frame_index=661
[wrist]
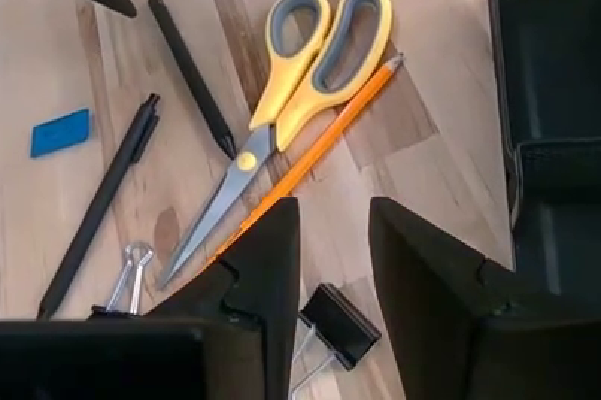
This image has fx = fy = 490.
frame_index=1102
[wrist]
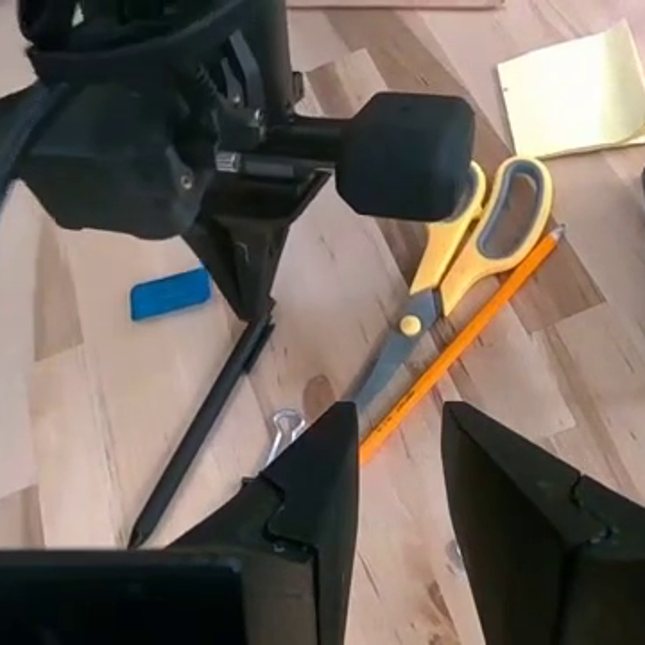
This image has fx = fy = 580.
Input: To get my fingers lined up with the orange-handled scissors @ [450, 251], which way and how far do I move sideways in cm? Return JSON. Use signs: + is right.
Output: {"right_cm": 4.0}
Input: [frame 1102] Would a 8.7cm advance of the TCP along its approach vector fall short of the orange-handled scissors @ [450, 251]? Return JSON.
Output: {"value": true}
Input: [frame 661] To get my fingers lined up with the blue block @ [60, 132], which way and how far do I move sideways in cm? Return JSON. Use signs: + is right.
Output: {"right_cm": -16.1}
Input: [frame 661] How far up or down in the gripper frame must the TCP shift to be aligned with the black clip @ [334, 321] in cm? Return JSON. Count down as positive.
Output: {"down_cm": 9.4}
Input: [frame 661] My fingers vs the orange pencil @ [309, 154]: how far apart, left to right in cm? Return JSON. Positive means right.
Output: {"right_cm": -0.4}
